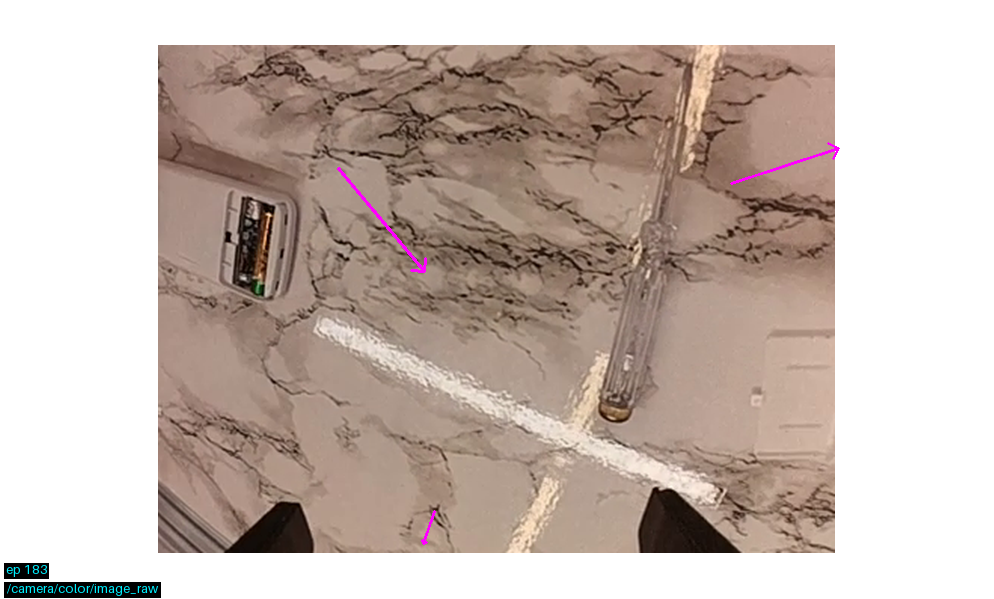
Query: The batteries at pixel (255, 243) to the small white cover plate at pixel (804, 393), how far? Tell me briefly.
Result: Around 246 mm, point to point.
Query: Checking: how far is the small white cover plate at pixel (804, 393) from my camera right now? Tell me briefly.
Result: Somewhere near 172 mm.
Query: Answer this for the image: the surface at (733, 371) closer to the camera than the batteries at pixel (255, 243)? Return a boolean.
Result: true
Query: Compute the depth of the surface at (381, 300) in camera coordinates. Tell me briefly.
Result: 225 mm.
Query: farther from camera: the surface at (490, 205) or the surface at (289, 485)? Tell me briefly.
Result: Looks like the surface at (289, 485).
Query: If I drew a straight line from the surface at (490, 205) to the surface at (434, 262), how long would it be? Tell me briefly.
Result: Approximately 34 mm.
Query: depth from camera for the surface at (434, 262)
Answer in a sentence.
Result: The camera is 213 mm from the surface at (434, 262).
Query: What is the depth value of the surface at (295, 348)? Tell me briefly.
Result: Estimated at 249 mm.
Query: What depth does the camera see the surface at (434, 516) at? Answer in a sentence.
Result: It's about 238 mm away.
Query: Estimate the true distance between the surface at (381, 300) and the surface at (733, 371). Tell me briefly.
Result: Approximately 149 mm.
